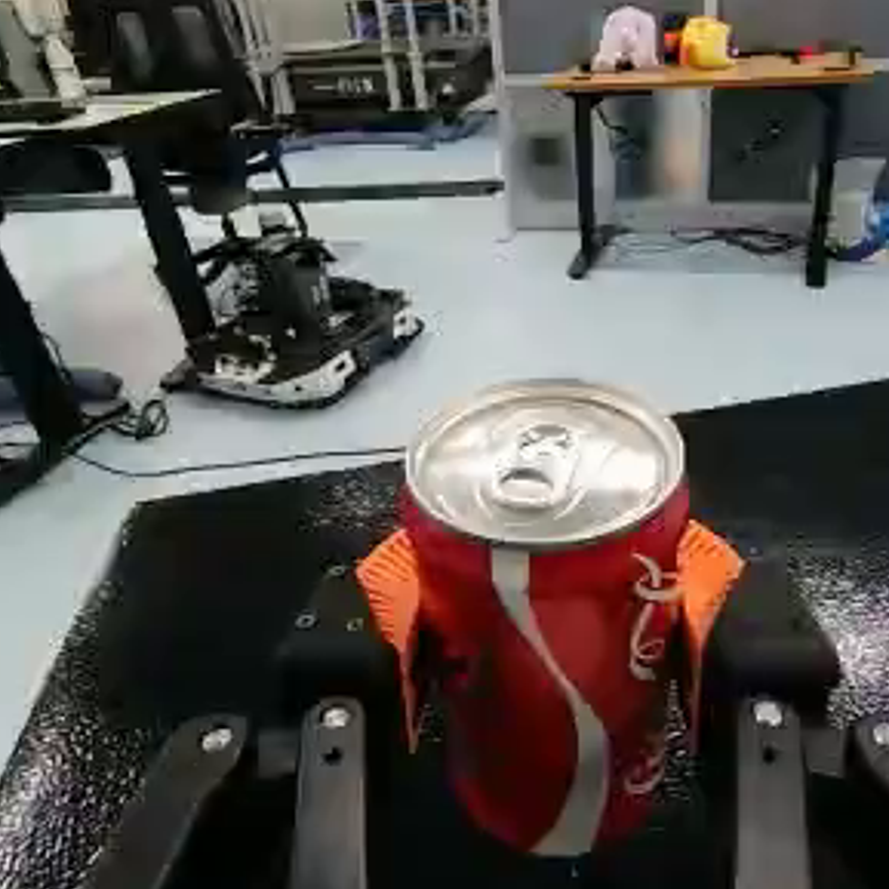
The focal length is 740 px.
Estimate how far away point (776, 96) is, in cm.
273.8
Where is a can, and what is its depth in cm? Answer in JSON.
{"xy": [549, 490], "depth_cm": 14.5}
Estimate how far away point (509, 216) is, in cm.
332.6
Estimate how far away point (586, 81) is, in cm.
242.9
